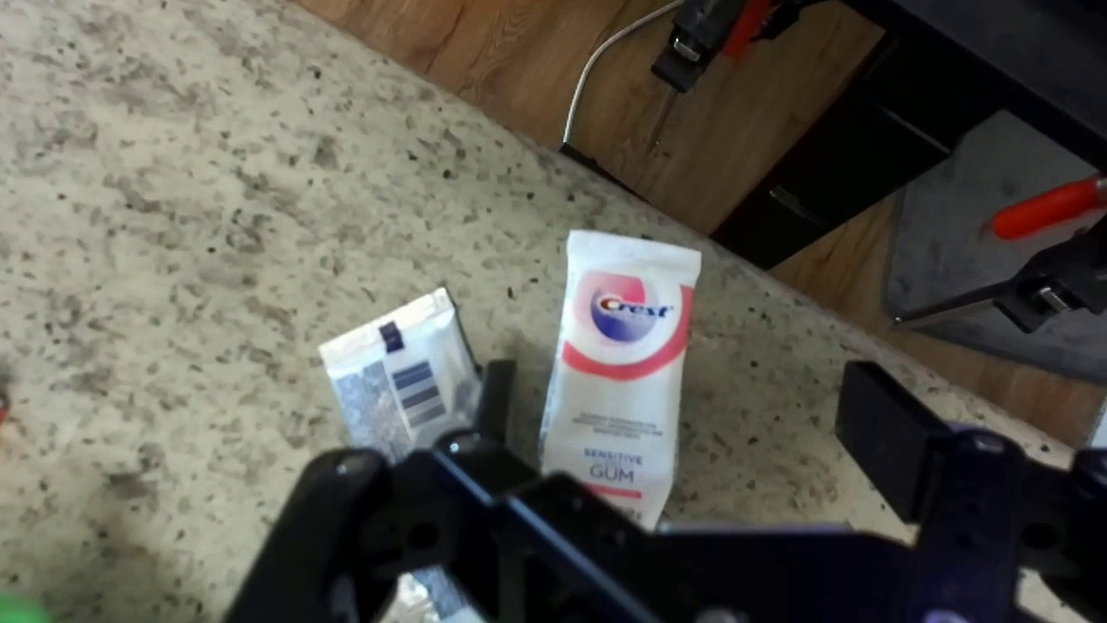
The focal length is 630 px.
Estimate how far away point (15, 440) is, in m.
0.166
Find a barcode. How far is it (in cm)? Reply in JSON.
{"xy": [417, 388], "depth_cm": 16.6}
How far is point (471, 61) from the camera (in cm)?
105.8
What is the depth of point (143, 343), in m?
0.170
